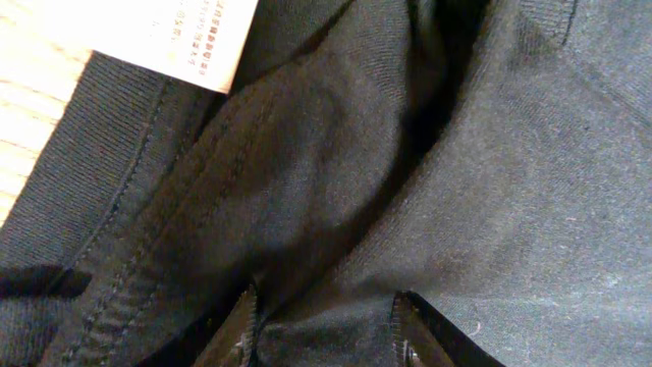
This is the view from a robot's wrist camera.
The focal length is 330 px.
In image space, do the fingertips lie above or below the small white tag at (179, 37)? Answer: below
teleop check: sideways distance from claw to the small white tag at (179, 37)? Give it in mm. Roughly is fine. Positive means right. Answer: -33
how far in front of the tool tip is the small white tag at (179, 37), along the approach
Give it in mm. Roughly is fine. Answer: 13
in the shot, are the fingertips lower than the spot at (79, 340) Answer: no
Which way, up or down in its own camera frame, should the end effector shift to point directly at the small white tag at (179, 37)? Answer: up
